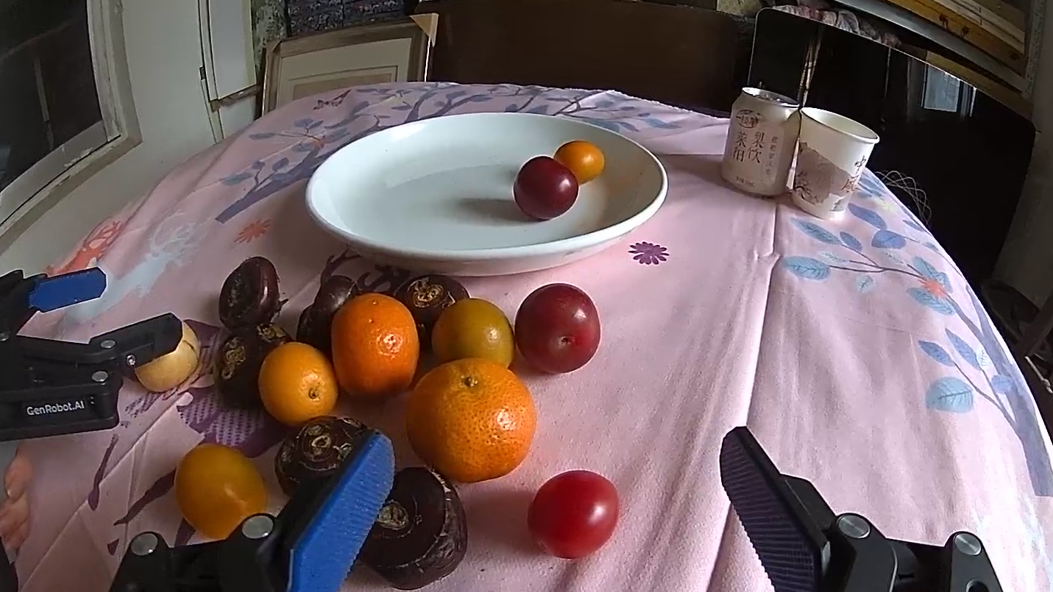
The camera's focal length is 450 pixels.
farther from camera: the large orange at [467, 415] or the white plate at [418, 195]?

The more distant is the white plate.

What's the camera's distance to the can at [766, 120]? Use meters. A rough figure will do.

0.33 meters.

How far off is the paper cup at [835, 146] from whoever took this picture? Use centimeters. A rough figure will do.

Depth: 30 centimeters.

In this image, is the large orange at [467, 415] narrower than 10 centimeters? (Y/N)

Y.

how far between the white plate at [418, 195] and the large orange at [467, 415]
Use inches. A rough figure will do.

I get 9 inches.

